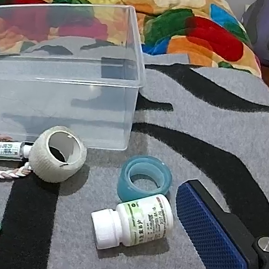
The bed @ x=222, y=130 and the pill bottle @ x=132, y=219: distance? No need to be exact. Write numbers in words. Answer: fifteen centimetres
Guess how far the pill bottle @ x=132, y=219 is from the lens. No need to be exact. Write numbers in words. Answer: seventeen centimetres
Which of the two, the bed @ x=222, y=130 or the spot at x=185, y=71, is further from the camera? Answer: the spot at x=185, y=71
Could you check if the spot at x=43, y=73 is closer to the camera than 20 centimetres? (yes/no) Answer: no
